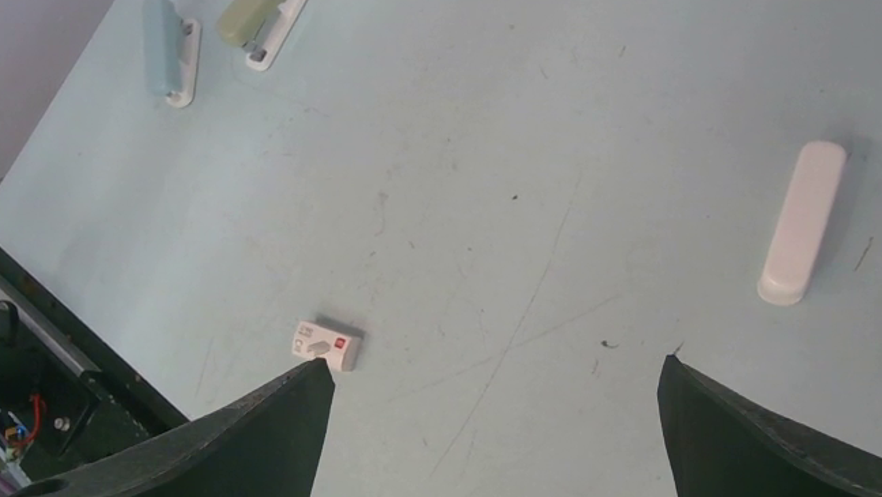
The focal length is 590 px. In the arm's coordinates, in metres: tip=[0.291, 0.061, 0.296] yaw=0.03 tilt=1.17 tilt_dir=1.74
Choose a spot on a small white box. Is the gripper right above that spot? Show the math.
Small white box: at (319, 343)
Going straight down, the gripper lands at: (626, 426)
Gap right in the image ≈ -0.245 m
Gap up in the image ≈ 0.071 m
Image right, in the arm's axes = (cos(yaw), sin(yaw)) = (cos(0.03), sin(0.03)) = (1.000, 0.030)
Image up, in the arm's axes = (-sin(yaw), cos(yaw)) = (-0.030, 1.000)
Move = gap right * image right + gap up * image up = -0.245 * (1.000, 0.030) + 0.071 * (-0.030, 1.000) = (-0.247, 0.064) m
New position = tip + move = (0.291, 0.061) + (-0.247, 0.064) = (0.044, 0.125) m
Length of the move = sqrt((-0.247)^2 + 0.064^2) = 0.255 m
Lined up (within 0.02 m)? 0.255 >= 0.02, so no
